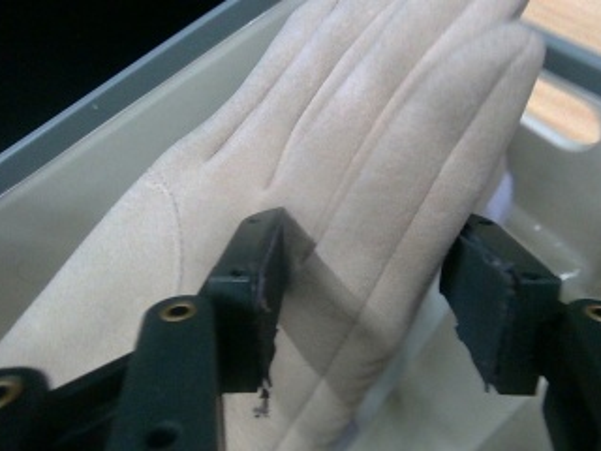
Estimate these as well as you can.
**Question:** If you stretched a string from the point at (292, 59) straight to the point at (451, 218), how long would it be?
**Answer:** Approx. 7.6 centimeters.

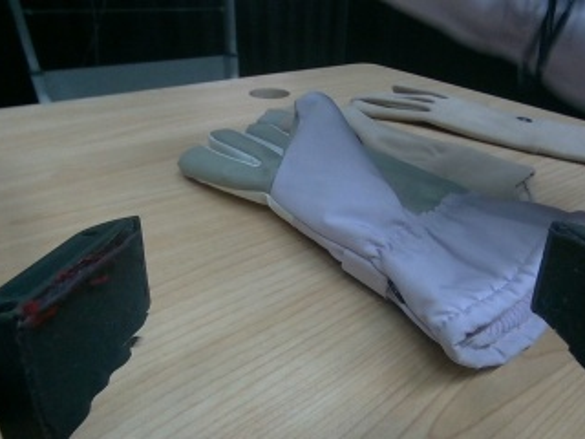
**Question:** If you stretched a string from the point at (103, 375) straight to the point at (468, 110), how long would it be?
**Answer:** Approx. 41.6 centimeters.

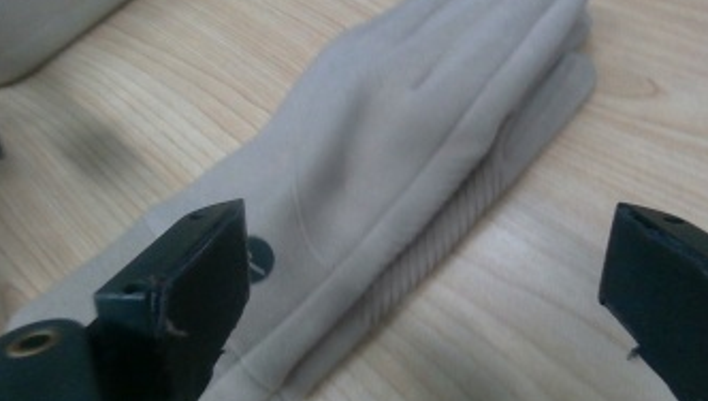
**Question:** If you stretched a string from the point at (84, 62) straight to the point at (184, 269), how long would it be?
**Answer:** Approx. 24.8 centimeters.

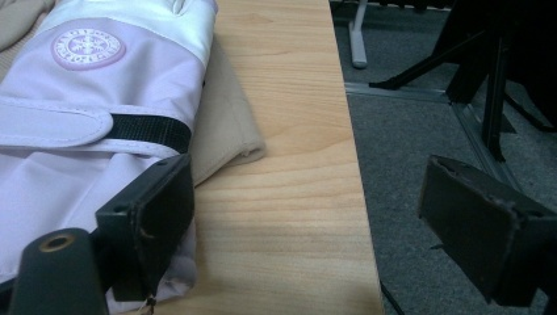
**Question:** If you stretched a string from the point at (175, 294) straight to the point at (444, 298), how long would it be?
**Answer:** Approx. 85.4 centimeters.

